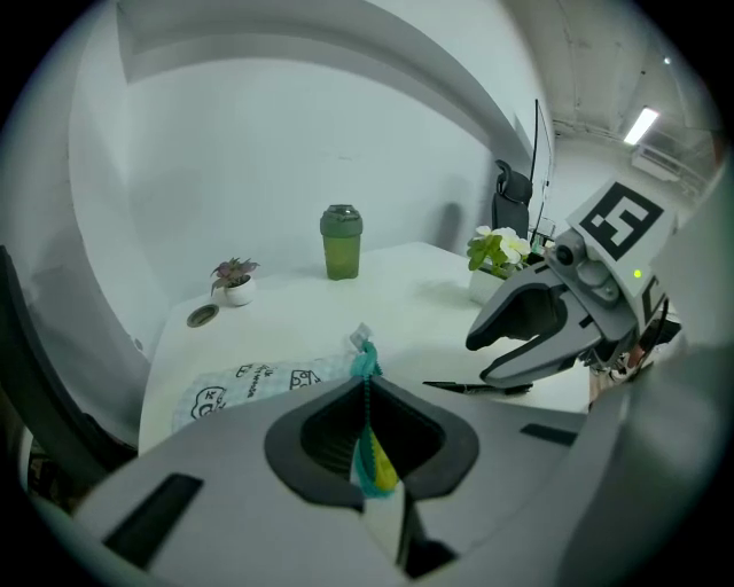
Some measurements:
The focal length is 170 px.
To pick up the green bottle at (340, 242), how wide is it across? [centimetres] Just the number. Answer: 7
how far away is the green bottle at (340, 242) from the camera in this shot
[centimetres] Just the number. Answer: 33
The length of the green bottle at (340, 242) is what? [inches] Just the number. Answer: 6
